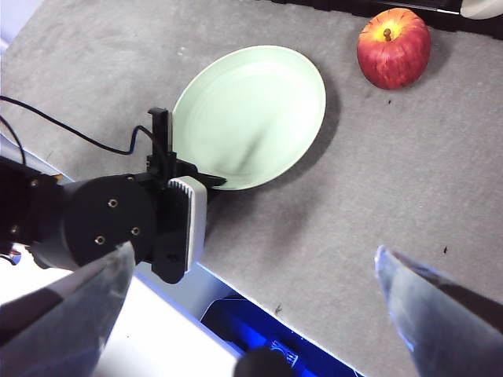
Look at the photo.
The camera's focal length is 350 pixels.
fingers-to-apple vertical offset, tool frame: up 8.0 centimeters
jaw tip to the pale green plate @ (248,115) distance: 33.8 centimeters
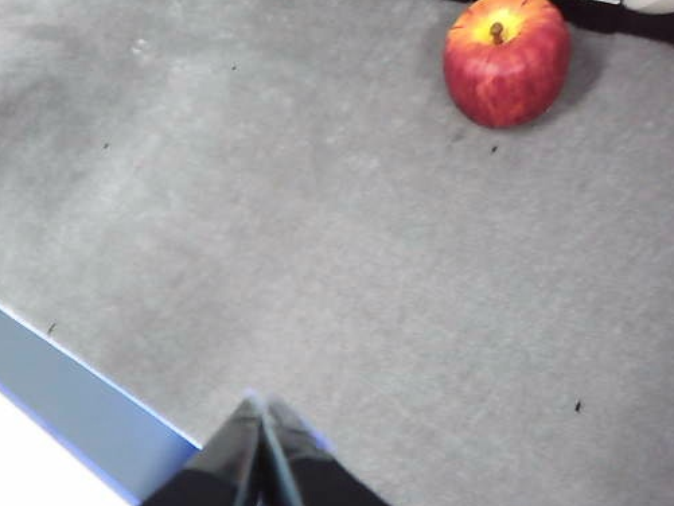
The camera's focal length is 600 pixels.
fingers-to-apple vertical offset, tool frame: up 7.6 centimeters
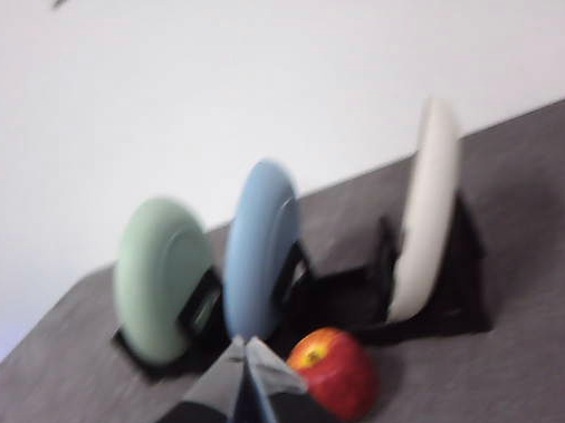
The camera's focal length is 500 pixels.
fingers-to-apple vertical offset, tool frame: down 14.6 centimeters
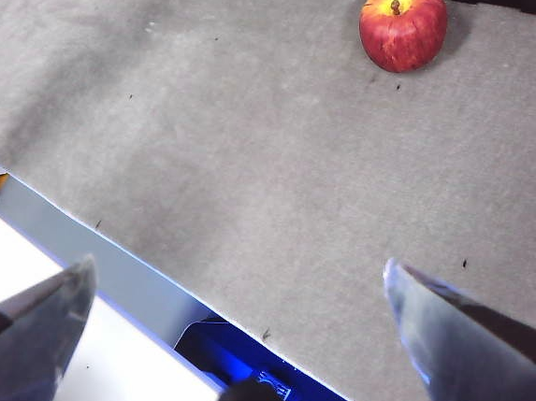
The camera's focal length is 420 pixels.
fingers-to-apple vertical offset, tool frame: up 8.1 centimeters
